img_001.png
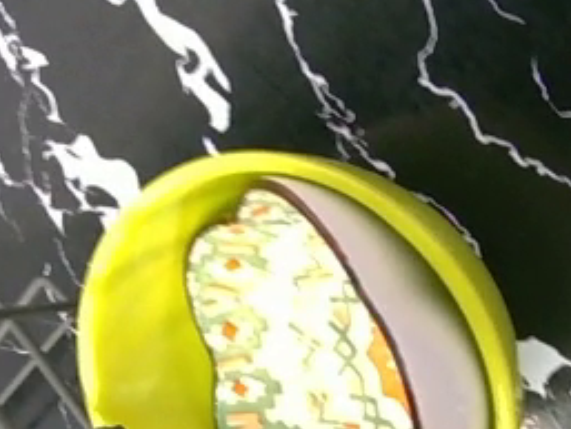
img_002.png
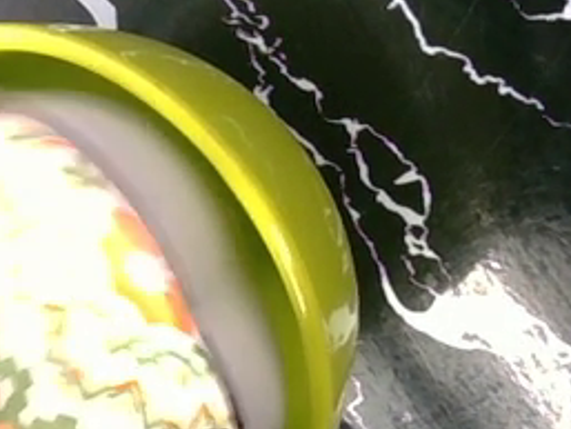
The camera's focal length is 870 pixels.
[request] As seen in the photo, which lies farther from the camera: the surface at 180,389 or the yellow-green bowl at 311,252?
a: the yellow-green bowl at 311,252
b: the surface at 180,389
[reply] b
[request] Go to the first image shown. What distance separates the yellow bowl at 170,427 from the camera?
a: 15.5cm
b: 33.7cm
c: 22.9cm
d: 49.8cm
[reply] c
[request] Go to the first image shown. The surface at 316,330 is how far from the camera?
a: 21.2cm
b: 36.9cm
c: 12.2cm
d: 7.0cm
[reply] a
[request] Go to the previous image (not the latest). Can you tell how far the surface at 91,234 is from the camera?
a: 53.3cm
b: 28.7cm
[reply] b
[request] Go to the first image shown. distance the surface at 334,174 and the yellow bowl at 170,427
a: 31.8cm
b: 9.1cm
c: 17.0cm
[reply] b
